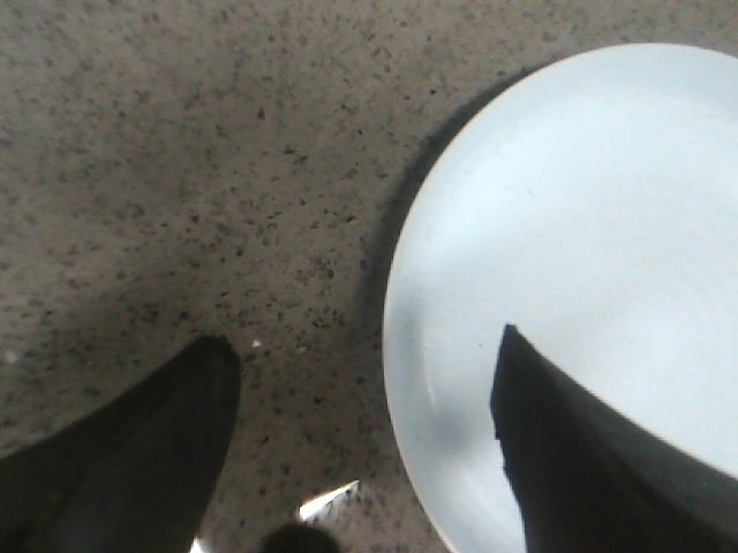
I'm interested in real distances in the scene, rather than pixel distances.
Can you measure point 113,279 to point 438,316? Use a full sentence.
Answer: Taking depth into account, point 113,279 and point 438,316 are 9.5 centimeters apart.
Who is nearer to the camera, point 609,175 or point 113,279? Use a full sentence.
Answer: Between point 113,279 and point 609,175, the nearer to the camera turns out to be point 113,279.
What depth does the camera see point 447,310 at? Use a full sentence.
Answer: The estimated depth of point 447,310 from the camera is 17.2 centimeters.
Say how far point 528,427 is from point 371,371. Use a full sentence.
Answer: The real-world distance between point 528,427 and point 371,371 is approximately 7.3 centimeters.
